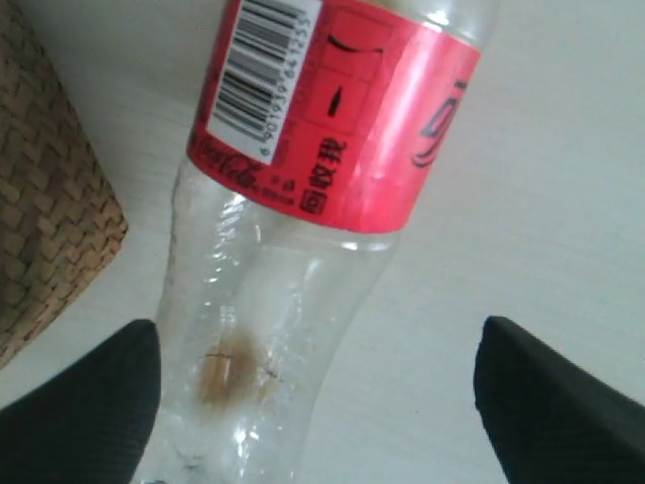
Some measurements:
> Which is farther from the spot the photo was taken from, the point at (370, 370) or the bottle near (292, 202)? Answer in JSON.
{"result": "point at (370, 370)"}
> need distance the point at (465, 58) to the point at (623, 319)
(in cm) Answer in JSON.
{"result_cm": 10.9}
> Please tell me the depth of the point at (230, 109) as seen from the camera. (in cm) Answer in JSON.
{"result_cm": 10.7}
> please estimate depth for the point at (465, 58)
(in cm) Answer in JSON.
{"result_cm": 10.7}
